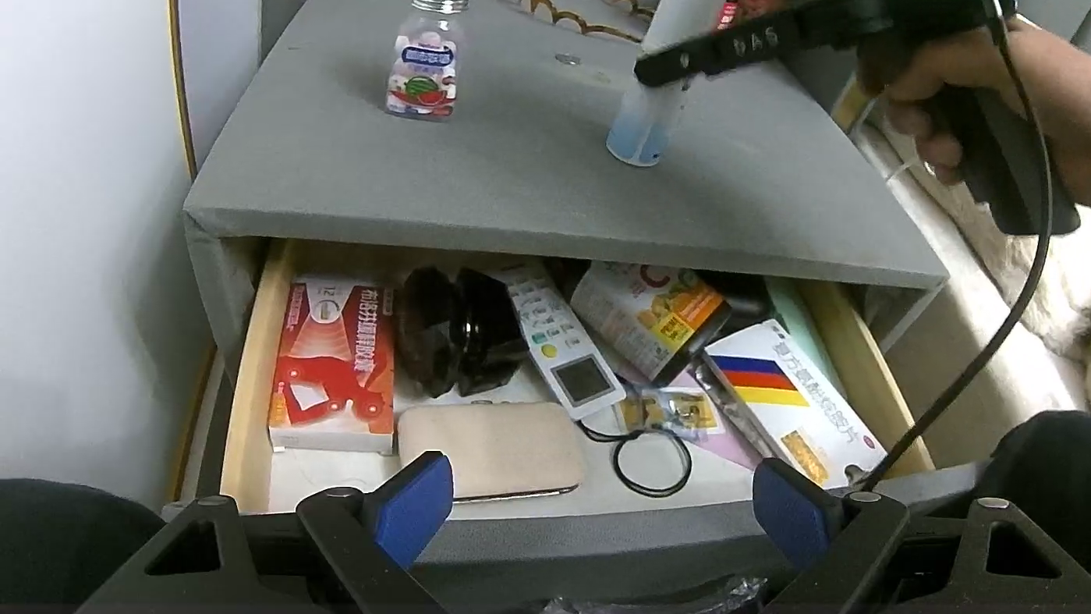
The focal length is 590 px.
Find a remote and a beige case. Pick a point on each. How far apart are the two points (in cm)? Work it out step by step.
Remote: pixel (566, 348), depth ≈ 37.8 cm
Beige case: pixel (492, 449), depth ≈ 32.9 cm
Offset in the image plane ≈ 7.0 cm
Depth offset = 37.8 - 32.9 = 4.9 cm
Straight-line distance = sqrt(offset in the image plane^2 + depth offset^2) = sqrt(7.0^2 + 4.9^2) = 8.5 cm
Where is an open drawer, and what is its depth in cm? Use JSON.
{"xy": [250, 367], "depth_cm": 25.2}
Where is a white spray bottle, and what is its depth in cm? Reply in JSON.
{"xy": [685, 8], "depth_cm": 25.7}
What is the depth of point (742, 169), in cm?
36.8
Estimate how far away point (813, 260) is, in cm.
32.4
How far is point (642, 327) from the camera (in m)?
0.368
